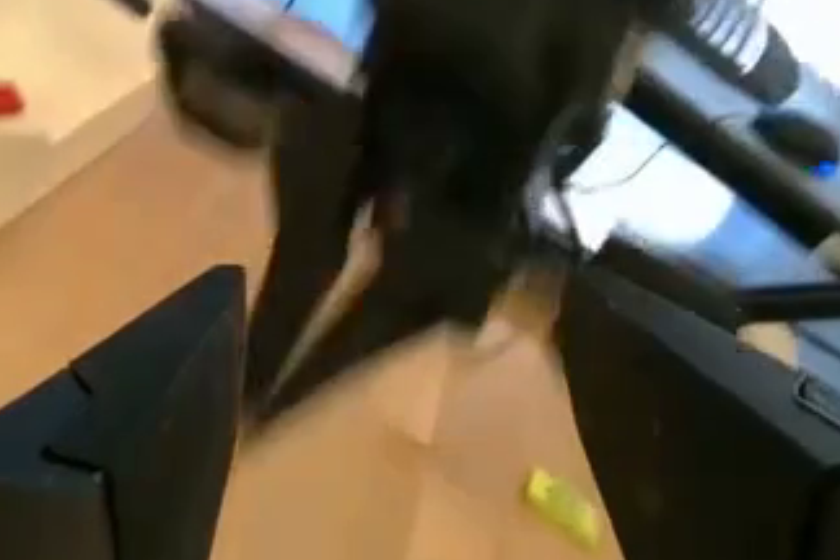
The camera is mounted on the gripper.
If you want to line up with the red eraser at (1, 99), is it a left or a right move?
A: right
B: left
B
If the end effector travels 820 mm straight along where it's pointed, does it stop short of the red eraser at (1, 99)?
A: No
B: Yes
A
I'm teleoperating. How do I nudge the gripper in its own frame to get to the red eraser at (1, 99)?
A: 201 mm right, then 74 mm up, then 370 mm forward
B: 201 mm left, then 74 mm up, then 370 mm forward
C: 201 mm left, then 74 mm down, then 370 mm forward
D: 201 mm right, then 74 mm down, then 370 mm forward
C
